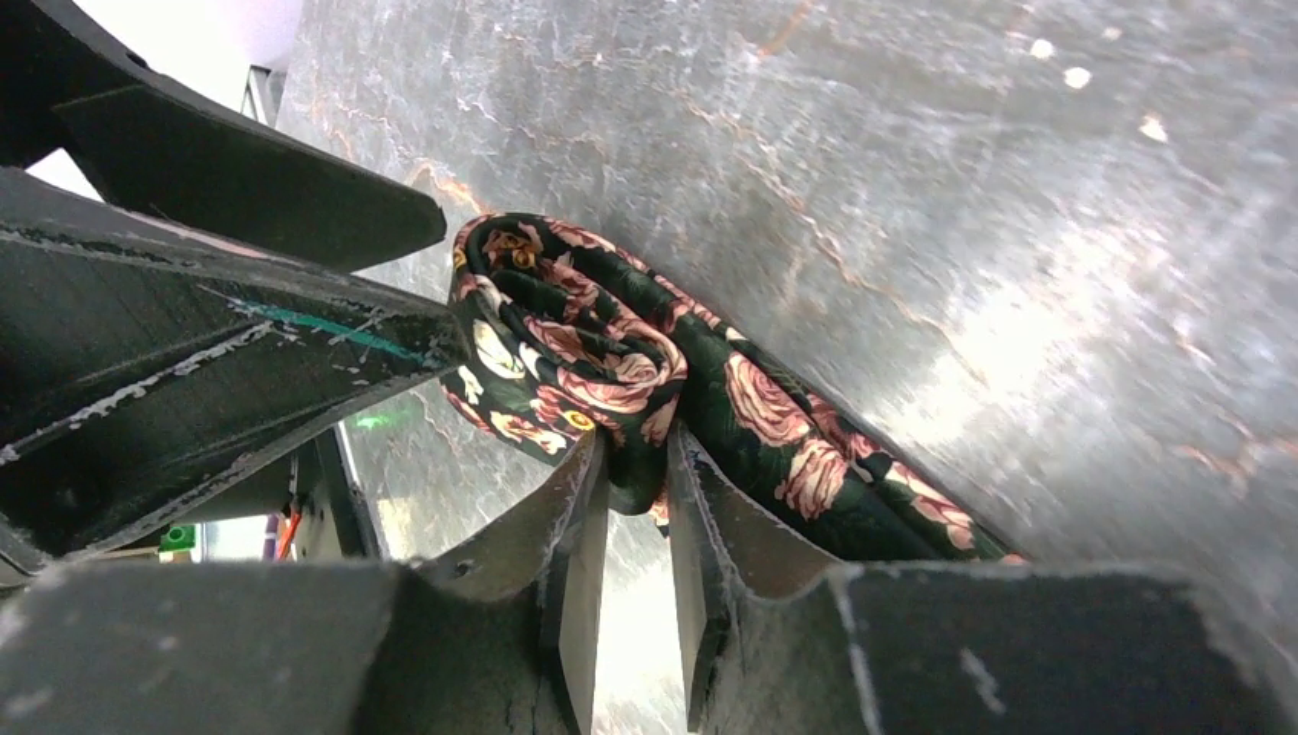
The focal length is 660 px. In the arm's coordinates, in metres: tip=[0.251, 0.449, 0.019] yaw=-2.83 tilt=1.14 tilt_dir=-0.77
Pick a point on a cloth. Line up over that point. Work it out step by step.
Cloth: pixel (606, 356)
Where the gripper would land: (676, 441)
Gap right in the image: about 0.001 m
Gap up in the image: about 0.019 m
Image right, in the arm's axes = (cos(yaw), sin(yaw)) = (cos(-2.83), sin(-2.83)) = (-0.952, -0.307)
Image up, in the arm's axes = (-sin(yaw), cos(yaw)) = (0.307, -0.952)
Move = gap right * image right + gap up * image up = 0.001 * (-0.952, -0.307) + 0.019 * (0.307, -0.952) = (0.005, -0.018) m
Target = tip + move = (0.251, 0.449) + (0.005, -0.018) = (0.256, 0.431) m
Length of the move = sqrt(0.005^2 + (-0.018)^2) = 0.019 m
Lined up already (within 0.02 m)? 0.019 < 0.02, so yes
